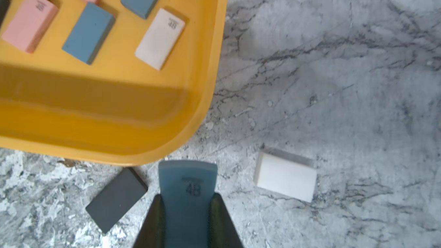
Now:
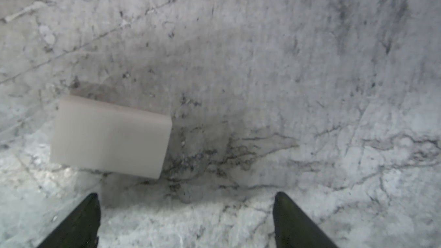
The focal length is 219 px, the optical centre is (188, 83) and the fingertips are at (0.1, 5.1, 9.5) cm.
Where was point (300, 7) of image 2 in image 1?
[378, 108]
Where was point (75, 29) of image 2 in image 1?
[264, 120]
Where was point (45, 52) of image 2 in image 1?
[250, 130]
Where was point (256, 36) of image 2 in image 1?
[355, 123]
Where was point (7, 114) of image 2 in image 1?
[231, 160]
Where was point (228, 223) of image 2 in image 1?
[351, 245]
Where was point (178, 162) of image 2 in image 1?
[316, 196]
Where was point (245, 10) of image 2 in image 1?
[347, 110]
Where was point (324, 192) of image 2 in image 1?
[419, 231]
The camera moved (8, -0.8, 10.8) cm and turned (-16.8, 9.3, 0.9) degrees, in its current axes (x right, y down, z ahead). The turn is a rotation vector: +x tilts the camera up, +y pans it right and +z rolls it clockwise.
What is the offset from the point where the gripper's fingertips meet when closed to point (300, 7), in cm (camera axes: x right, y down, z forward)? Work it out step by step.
Same point in image 1: (378, 108)
Lens distortion: small, but non-square pixels can throw off triangulation
Depth ≈ 10.4 cm
Right of the camera ≈ 5.3 cm
Down from the camera ≈ -3.4 cm
Offset = (right, down, depth) - fingertips = (5.3, -3.4, 10.4) - (0.1, 5.1, 9.5) = (5.2, -8.5, 0.9) cm
Would the fingertips close on that exact spot? no
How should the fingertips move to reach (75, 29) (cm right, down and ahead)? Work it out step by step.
Same point in image 1: (264, 120)
Lens distortion: small
With the camera's turn undone = (264, 120) rotated by (16.8, -9.3, -0.9) degrees = (226, 54)
Shift in x = 226 - 75 = 151 px
Pixels from centre = 226 - 188 = 38 px
Depth = (focal length × move right - pixels from centre × move ahead) / shift = (219 × 8 - 38 × 10.8) / 151 = (1752 - 410.4) / 151 = 1341.6 / 151 = 8.9 cm
Right of the camera ≈ -4.6 cm
Down from the camera ≈ -2.0 cm
Offset = (right, down, depth) - fingertips = (-4.6, -2.0, 8.9) - (0.1, 5.1, 9.5) = (-4.7, -7.1, -0.6) cm
Would the fingertips close on that exact spot? no
